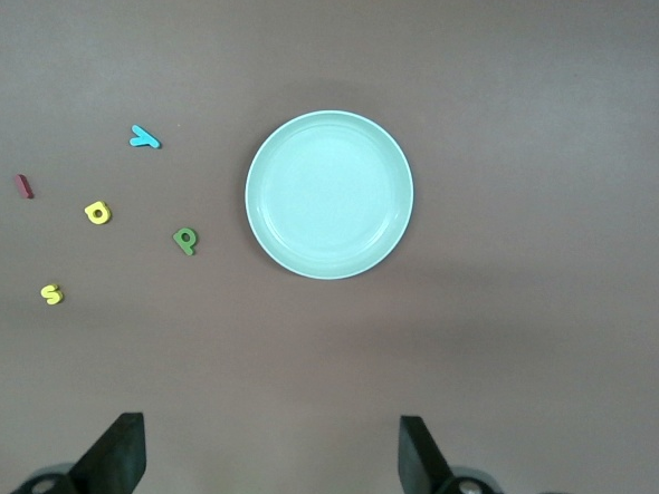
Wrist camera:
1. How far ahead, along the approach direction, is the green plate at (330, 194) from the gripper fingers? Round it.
38 cm or so.
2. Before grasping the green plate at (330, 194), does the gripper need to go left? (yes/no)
No
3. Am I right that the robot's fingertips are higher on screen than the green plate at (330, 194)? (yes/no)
No.
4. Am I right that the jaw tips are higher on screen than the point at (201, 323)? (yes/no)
No.
